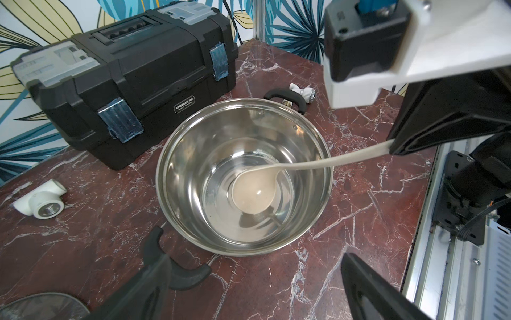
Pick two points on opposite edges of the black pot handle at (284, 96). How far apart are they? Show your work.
Physical span ≈ 8.0 cm
Opposite edges: (269, 90), (306, 106)
Span in the image = √((306 − 269)² + (106 − 90)²) = 40 px
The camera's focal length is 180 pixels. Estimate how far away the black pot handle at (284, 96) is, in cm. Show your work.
Depth = focal length × physical span ÷ span in the image = 180 × 8.0 ÷ 40 = 36.0 cm
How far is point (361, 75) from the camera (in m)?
0.096
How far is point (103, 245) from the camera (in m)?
0.316
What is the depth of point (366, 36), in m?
0.080
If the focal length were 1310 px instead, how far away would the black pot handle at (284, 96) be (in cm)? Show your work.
Depth = focal length × physical span ÷ span in the image = 1310 × 8.0 ÷ 40 = 262.0 cm
